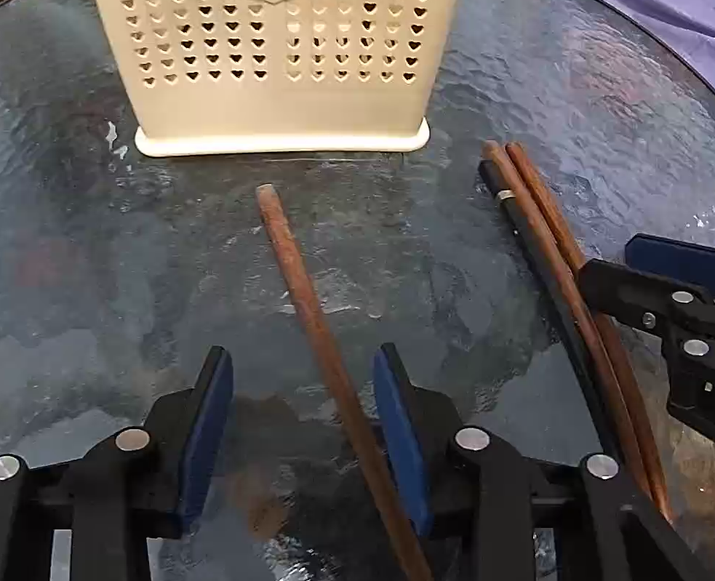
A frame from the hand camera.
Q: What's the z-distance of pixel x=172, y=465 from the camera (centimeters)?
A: 7.6cm
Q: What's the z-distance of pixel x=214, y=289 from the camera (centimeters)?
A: 14.9cm
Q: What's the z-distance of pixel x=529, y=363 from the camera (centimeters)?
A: 14.7cm
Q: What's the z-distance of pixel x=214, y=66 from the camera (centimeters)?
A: 14.5cm
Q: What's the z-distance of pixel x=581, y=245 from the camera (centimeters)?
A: 17.6cm
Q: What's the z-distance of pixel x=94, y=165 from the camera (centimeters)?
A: 17.3cm
